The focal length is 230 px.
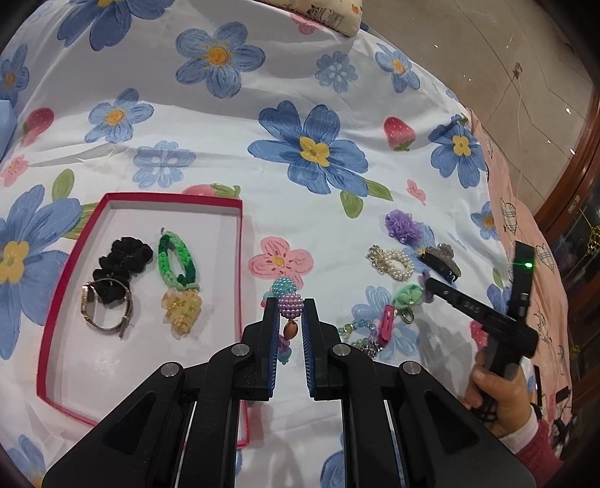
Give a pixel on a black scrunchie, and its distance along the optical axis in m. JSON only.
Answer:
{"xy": [124, 258], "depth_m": 0.214}

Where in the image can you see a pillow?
[322,14]

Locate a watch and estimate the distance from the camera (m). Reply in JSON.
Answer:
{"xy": [107, 311], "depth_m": 0.183}

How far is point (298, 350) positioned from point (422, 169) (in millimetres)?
626

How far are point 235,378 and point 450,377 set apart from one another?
31.8cm

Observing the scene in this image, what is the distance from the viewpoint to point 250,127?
1.409 ft

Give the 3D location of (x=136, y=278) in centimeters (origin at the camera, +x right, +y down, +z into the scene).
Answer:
(-17.4, 3.6, 22.0)

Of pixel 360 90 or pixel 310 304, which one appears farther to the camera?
pixel 360 90

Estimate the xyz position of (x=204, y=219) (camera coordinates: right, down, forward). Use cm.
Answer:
(-11.6, -3.8, 30.2)

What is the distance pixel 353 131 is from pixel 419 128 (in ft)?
0.748

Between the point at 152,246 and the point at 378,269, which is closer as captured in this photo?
the point at 152,246

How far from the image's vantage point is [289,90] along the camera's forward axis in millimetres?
418

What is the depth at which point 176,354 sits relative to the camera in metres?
0.184

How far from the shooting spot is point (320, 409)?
178 mm

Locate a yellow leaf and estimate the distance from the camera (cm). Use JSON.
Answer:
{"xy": [182, 311], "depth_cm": 19.2}

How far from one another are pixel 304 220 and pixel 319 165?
0.182 meters

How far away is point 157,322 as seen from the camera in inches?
7.81

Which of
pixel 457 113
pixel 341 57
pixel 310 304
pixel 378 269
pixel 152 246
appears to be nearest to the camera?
pixel 310 304

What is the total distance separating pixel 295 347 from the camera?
0.223m

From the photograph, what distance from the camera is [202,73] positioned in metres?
0.326

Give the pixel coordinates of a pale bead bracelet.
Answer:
[356,332]

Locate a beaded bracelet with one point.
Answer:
[290, 306]

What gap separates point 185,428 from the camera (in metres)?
0.049
